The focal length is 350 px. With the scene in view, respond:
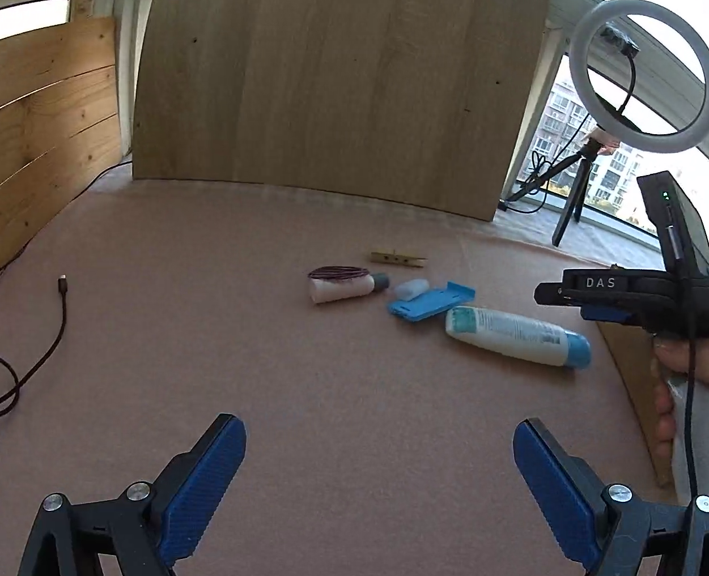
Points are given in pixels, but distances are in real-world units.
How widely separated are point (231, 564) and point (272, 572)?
0.074 feet

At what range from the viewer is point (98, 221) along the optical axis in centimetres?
34.5

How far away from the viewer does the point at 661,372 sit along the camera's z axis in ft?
0.527

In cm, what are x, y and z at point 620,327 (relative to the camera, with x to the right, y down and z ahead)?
(28.8, 3.6, 29.8)

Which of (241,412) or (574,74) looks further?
(574,74)

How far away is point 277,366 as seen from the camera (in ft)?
0.787

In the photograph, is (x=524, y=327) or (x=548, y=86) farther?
(x=548, y=86)

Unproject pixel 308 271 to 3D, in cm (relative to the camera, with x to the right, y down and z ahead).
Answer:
(-4.3, -1.6, 32.7)

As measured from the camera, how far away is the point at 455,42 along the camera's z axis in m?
0.362

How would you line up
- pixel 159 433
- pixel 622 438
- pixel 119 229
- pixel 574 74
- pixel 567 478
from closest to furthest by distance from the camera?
pixel 567 478 < pixel 159 433 < pixel 622 438 < pixel 119 229 < pixel 574 74

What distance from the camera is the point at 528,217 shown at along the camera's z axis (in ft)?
1.789

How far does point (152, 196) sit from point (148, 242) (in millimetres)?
117

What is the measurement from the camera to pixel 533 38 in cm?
34.7

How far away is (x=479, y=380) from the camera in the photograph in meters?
0.257

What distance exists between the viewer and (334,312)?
0.291m

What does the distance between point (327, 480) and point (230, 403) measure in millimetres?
81

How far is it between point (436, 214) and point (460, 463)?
0.347 metres

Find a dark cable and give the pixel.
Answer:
(63, 319)

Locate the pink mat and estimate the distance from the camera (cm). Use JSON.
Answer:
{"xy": [322, 413], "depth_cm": 21.7}
